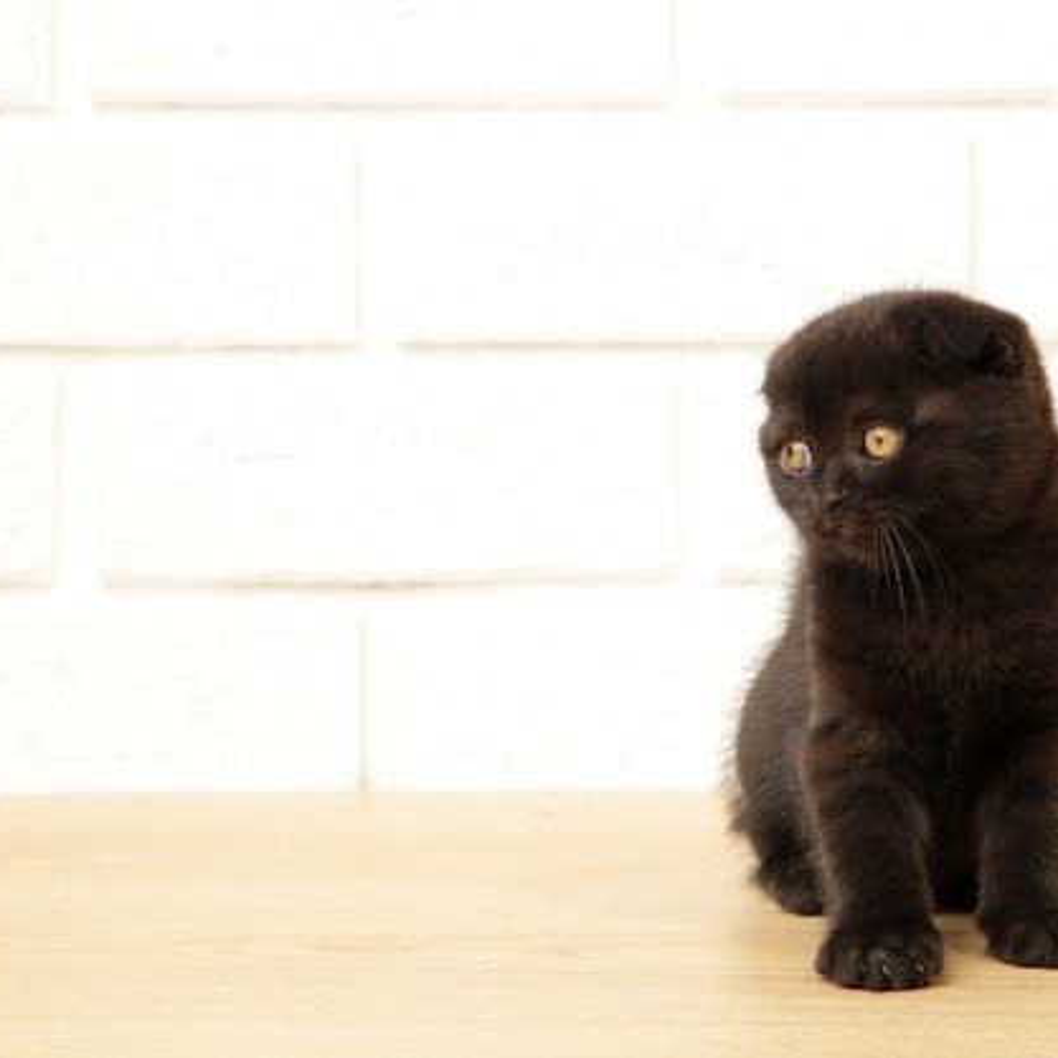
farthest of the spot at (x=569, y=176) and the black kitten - the spot at (x=569, y=176)
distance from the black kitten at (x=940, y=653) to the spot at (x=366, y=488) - 0.36 m
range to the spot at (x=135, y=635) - 1.17 m
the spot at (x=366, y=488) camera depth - 1.18 m
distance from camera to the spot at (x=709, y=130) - 1.17 m
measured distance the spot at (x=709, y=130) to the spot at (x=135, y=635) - 0.30 m
